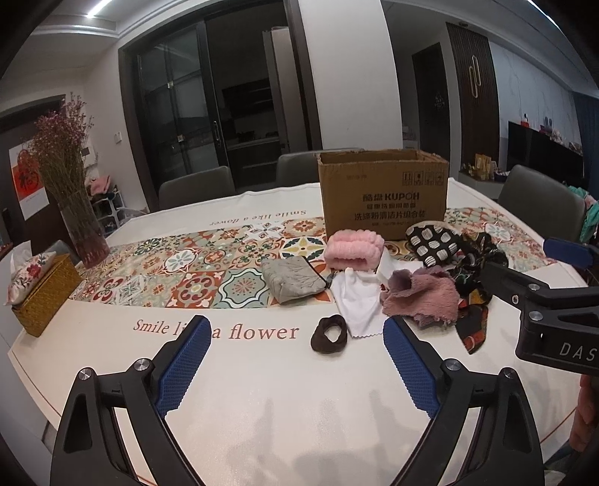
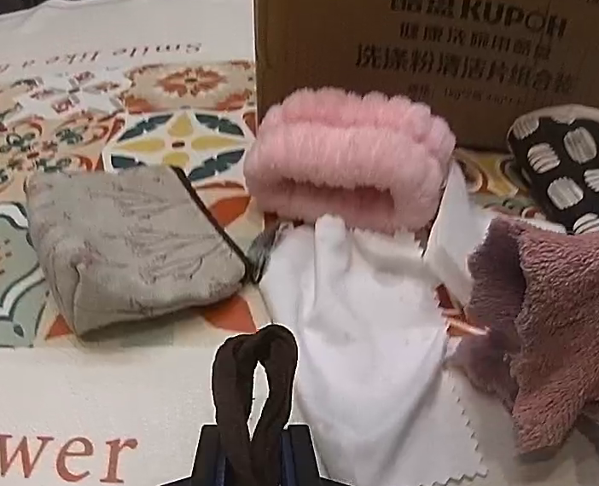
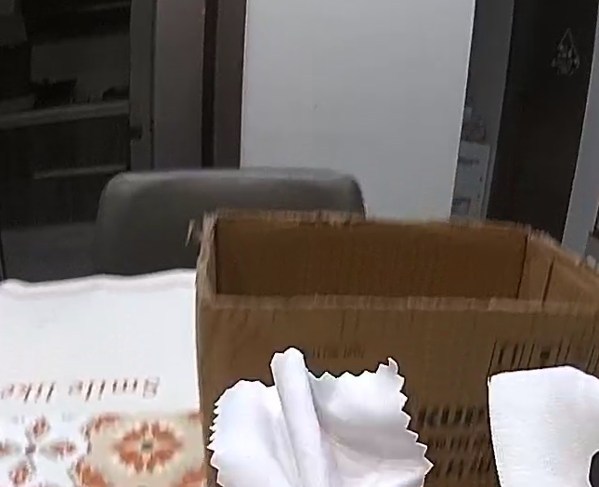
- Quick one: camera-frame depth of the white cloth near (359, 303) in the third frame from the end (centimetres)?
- Somewhere near 28.7 centimetres.
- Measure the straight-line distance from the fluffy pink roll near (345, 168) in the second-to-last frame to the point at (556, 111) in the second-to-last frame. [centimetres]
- Around 14.5 centimetres.
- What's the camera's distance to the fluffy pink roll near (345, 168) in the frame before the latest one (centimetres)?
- It's roughly 21.6 centimetres from the lens.
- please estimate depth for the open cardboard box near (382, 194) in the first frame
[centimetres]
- It's roughly 35.8 centimetres from the lens.
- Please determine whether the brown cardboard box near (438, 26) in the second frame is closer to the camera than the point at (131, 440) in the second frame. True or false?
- False
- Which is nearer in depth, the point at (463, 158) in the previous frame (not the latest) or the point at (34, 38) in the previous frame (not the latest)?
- The nearer one is the point at (463, 158) in the previous frame (not the latest).
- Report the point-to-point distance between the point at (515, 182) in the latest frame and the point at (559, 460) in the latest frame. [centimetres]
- It comes to 353.5 centimetres.
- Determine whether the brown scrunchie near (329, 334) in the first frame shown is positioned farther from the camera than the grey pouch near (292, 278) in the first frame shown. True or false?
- False
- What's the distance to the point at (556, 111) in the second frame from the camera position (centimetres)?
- The depth is 26.7 centimetres.
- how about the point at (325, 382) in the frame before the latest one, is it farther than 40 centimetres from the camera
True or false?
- False
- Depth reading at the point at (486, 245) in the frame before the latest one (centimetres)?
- The camera is 15.4 centimetres from the point at (486, 245) in the frame before the latest one.
